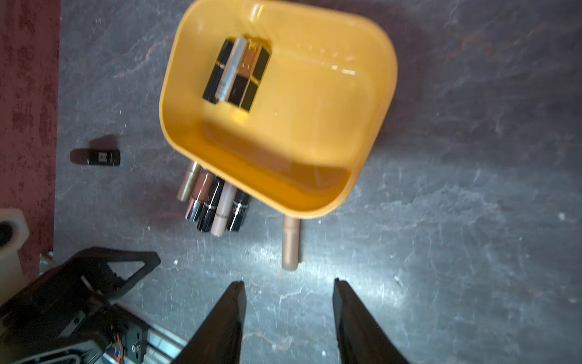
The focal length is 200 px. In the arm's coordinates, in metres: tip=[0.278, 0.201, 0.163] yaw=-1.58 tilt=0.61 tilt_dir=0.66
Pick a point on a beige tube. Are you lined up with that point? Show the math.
Beige tube: pixel (290, 244)
Going straight down, the gripper lands at: (340, 225)
Error right in the picture ≈ -0.056 m
Error up in the picture ≈ -0.023 m
Picture right, in the arm's axes = (cos(yaw), sin(yaw)) = (cos(-1.58), sin(-1.58)) = (-0.009, -1.000)
Picture up, in the arm's axes = (-sin(yaw), cos(yaw)) = (1.000, -0.009)
Move = error right * picture right + error up * picture up = -0.056 * (-0.009, -1.000) + (-0.023) * (1.000, -0.009) = (-0.022, 0.056) m
New position = tip + move = (0.278, 0.201) + (-0.022, 0.056) = (0.256, 0.257) m
Length of the move = sqrt((-0.022)^2 + 0.056^2) = 0.060 m
Lined up (within 0.02 m)? 0.060 >= 0.02, so no
